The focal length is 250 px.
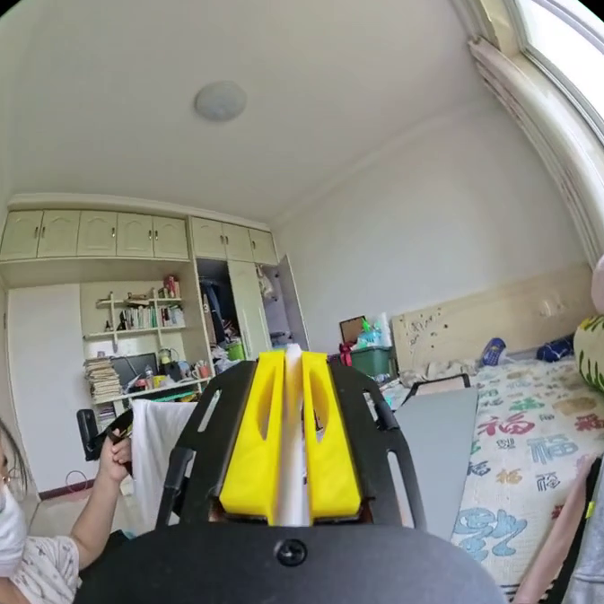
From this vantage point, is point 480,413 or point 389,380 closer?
point 480,413

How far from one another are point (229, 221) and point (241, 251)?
58.6 cm

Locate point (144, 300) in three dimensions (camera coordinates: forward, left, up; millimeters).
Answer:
(3263, 2276, 116)

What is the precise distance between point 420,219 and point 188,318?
3468 mm

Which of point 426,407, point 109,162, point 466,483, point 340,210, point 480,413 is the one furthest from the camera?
point 340,210

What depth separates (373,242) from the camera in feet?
11.350

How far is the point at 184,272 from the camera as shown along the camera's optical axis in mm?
3601

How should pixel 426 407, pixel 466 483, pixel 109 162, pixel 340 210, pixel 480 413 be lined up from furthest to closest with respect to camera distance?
pixel 340 210 > pixel 109 162 > pixel 426 407 > pixel 480 413 > pixel 466 483

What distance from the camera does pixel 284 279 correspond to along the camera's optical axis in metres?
4.520

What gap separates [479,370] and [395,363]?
118.7cm

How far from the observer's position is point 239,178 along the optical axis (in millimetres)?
3493

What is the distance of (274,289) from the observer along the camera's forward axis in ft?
15.256

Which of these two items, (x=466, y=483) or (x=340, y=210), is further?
(x=340, y=210)

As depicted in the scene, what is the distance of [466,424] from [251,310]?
11.042ft

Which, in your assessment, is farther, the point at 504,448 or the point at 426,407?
the point at 426,407

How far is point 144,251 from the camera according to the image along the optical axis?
3.031m

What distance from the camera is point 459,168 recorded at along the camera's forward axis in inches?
104.87

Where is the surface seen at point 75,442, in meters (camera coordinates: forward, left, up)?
(2.108, 2.993, -1.649)

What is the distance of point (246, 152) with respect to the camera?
10.060 ft

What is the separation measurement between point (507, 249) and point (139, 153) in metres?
4.304

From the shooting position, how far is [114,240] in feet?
9.053

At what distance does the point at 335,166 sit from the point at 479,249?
2.375m

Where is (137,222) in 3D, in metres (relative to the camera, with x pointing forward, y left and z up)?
(3.073, 2.253, 1.221)
